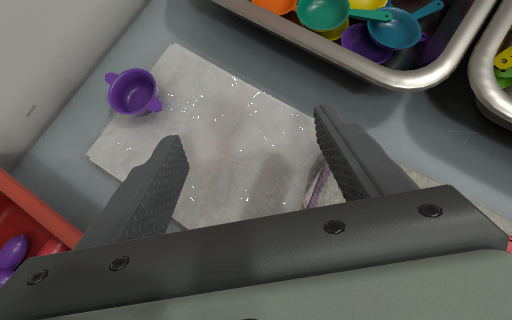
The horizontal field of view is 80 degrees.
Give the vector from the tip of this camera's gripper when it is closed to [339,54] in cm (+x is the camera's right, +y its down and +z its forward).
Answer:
(5.9, -5.7, 1.8)

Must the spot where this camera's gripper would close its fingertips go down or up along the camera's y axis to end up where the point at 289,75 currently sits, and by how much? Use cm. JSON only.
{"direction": "up", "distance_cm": 5.9}

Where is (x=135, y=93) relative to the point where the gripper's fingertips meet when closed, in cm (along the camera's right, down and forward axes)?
(-9.9, -4.4, 7.8)

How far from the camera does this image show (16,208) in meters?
0.26

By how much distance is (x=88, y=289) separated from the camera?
6.6 centimetres

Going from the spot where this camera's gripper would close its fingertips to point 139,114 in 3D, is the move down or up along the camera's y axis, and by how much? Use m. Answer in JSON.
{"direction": "up", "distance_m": 0.024}

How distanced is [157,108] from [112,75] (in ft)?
0.17

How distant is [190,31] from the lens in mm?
283

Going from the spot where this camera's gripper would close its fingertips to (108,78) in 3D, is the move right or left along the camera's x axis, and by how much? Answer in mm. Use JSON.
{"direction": "left", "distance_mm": 116}

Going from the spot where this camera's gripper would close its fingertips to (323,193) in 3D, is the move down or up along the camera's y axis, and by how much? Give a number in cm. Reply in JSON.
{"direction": "down", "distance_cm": 3.6}

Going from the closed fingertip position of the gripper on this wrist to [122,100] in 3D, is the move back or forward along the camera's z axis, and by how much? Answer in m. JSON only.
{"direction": "forward", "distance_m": 0.072}

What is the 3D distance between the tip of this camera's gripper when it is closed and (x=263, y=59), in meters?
0.11

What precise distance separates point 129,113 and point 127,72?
0.122ft

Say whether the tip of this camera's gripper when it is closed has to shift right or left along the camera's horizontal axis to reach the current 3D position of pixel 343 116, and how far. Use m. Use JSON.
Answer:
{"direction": "right", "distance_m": 0.074}

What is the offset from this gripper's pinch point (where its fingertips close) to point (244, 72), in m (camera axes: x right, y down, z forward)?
(-0.006, -0.063, 0.080)

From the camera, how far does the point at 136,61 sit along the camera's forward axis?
0.28 meters

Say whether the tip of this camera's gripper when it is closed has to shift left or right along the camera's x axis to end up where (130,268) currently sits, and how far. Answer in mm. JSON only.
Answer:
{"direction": "left", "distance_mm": 24}

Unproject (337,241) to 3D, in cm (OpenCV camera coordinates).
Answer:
(1.7, 1.7, 6.4)

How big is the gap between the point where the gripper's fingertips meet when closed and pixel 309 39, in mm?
83

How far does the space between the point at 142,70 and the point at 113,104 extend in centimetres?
3.6
